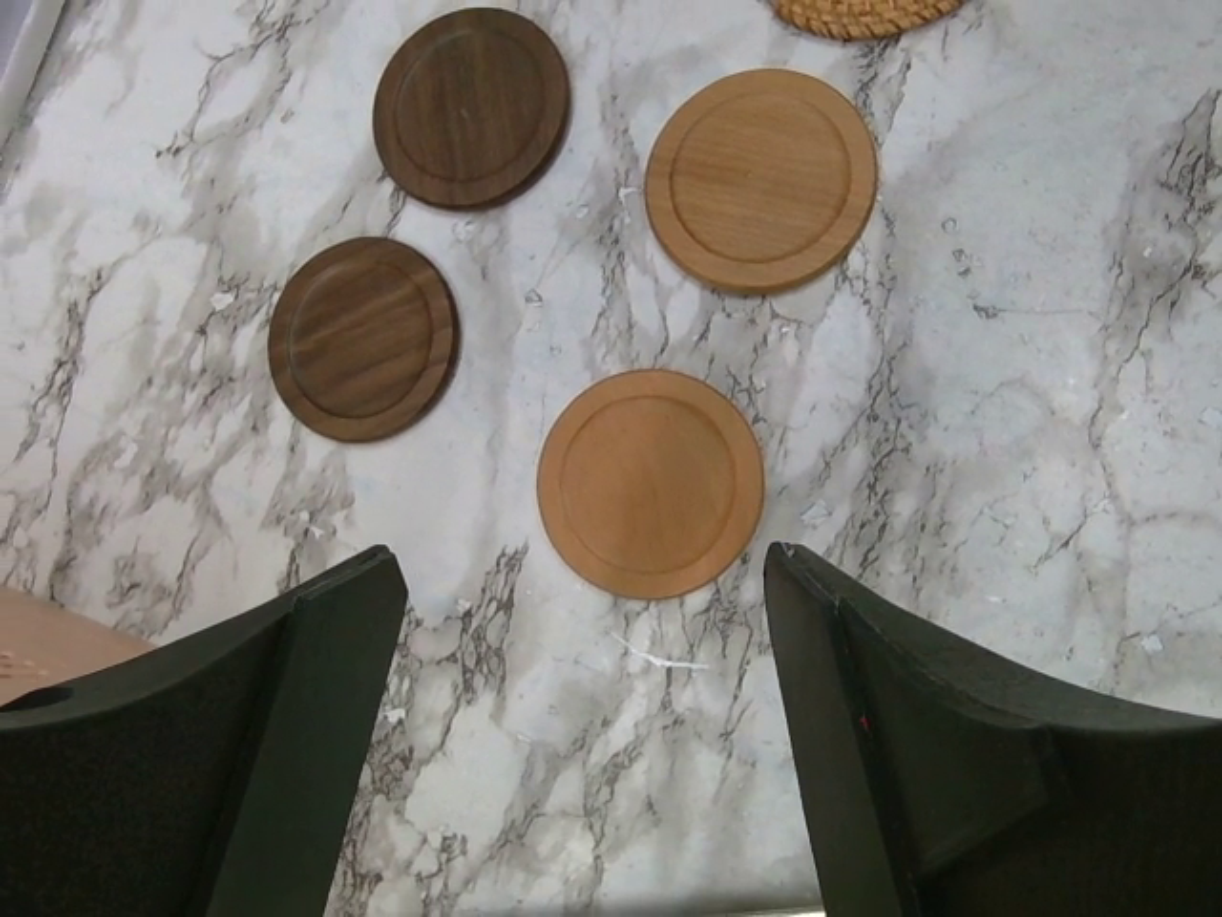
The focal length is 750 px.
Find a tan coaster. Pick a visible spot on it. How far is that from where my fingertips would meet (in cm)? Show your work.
Where the fingertips would meet: at (581, 561), depth: about 14.9 cm
Tan coaster: at (760, 180), depth: about 29.3 cm
Ahead = object depth - fingertip depth = 29.3 - 14.9 = 14.4 cm
Right of the fingertips: about 6.3 cm
Down from the fingertips: about -13.2 cm
Distance = sqrt(ahead^2 + right^2 + down^2) = sqrt(14.4^2 + 6.3^2 + (-13.2)^2) = 20.5 cm
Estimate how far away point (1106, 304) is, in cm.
27.1
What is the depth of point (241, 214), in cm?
34.6
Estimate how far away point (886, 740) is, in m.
0.084
